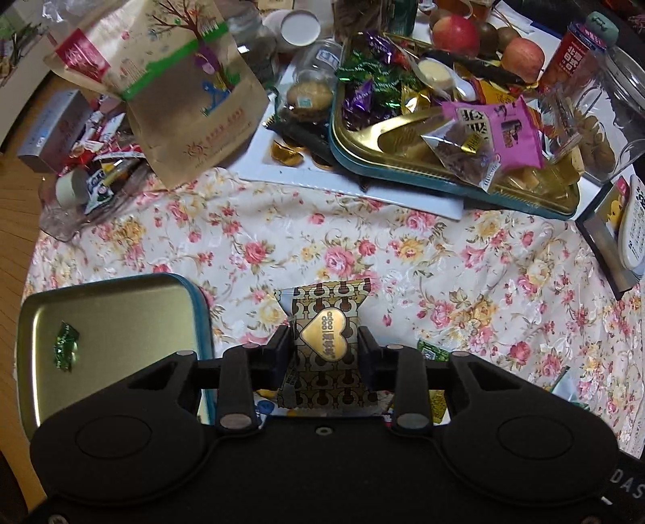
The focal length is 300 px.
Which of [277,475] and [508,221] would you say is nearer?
[277,475]

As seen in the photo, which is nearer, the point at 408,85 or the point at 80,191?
the point at 408,85

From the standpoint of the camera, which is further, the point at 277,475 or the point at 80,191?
the point at 80,191

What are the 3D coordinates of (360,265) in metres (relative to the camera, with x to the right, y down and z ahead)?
(0.033, 0.003, 0.281)

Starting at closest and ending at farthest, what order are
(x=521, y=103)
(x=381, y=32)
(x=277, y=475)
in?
1. (x=277, y=475)
2. (x=521, y=103)
3. (x=381, y=32)

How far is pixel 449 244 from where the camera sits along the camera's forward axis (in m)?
0.28

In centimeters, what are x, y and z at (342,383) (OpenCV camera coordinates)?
(0.8, 6.0, 14.0)

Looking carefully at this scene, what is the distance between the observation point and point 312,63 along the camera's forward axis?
299mm

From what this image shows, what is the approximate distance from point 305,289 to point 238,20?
31.1 centimetres

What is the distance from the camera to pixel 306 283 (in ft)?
0.91

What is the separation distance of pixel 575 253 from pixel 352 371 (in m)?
0.32

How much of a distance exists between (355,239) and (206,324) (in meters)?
0.16

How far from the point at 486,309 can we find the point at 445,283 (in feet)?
0.17

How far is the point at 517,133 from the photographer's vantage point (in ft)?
0.79

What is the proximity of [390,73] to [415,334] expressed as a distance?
25.6 cm

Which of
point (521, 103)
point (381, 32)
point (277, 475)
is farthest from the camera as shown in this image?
point (381, 32)

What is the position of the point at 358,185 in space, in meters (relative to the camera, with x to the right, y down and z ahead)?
(0.032, -0.075, 0.284)

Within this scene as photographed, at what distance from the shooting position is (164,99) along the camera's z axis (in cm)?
23.4

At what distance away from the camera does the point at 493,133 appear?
23.6cm

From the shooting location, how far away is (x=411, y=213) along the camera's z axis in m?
0.28

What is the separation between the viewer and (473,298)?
26.2 centimetres

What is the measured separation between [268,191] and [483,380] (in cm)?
24.6

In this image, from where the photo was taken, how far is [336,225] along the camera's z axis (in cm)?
29.3
